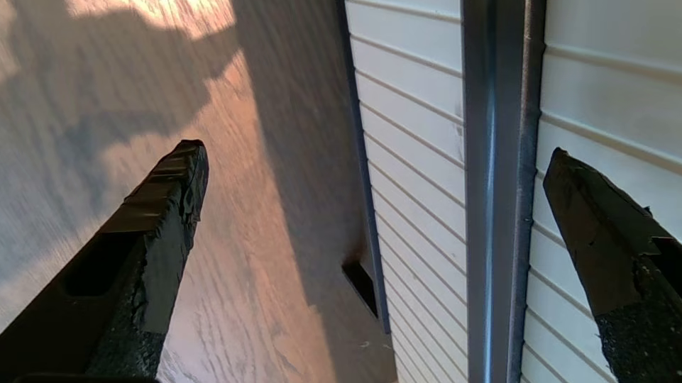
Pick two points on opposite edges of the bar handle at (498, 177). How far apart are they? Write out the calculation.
Physical size ~ 2.5 cm
Endpoints: (466, 178), (534, 177)
Size in the image = sqrt((534 - 466)**2 + (178 - 177)**2) = 68 px
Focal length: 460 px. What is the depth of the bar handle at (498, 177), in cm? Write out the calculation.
Depth = focal length * physical size / size in the image = 460 * 2.5 / 68 = 16.9 cm
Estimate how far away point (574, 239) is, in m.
0.110
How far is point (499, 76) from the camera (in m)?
0.147
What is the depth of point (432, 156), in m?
0.226
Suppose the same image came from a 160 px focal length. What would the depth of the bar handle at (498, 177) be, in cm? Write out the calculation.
Depth = focal length * physical size / size in the image = 160 * 2.5 / 68 = 5.9 cm
